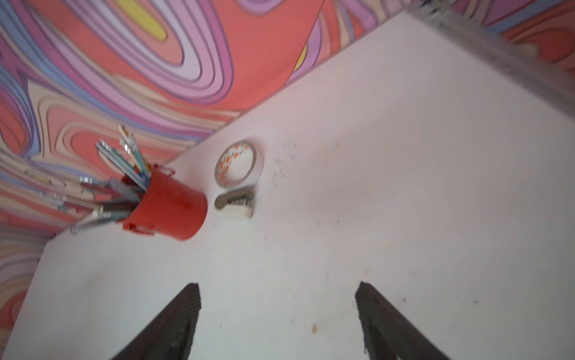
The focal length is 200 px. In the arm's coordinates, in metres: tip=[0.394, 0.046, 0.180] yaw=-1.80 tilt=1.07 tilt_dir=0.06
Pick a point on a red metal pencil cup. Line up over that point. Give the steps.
Red metal pencil cup: pixel (170, 211)
Where the gripper would land: (343, 299)
Gap right in the picture: about -0.230 m
Gap up in the picture: about 0.115 m
Picture right, in the arm's axes = (cos(yaw), sin(yaw)) = (cos(-1.80), sin(-1.80)) = (-0.227, -0.974)
Picture up, in the arm's axes = (-sin(yaw), cos(yaw)) = (0.974, -0.227)
Move = gap right * picture right + gap up * picture up = -0.230 * (-0.227, -0.974) + 0.115 * (0.974, -0.227) = (0.164, 0.198) m
Target = tip + move = (0.394, 0.046) + (0.164, 0.198) = (0.558, 0.244) m
Length of the move = sqrt(0.164^2 + 0.198^2) = 0.257 m
Lined up already (within 0.02 m)? 0.257 >= 0.02, so no
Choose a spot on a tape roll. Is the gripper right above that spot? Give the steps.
Tape roll: pixel (240, 163)
Where the gripper would land: (343, 299)
Gap right in the picture: about -0.157 m
Gap up in the picture: about 0.218 m
Picture right, in the arm's axes = (cos(yaw), sin(yaw)) = (cos(-1.80), sin(-1.80)) = (-0.227, -0.974)
Picture up, in the arm's axes = (-sin(yaw), cos(yaw)) = (0.974, -0.227)
Move = gap right * picture right + gap up * picture up = -0.157 * (-0.227, -0.974) + 0.218 * (0.974, -0.227) = (0.248, 0.103) m
Target = tip + move = (0.394, 0.046) + (0.248, 0.103) = (0.642, 0.149) m
Length of the move = sqrt(0.248^2 + 0.103^2) = 0.269 m
Lined up (within 0.02 m)? 0.269 >= 0.02, so no
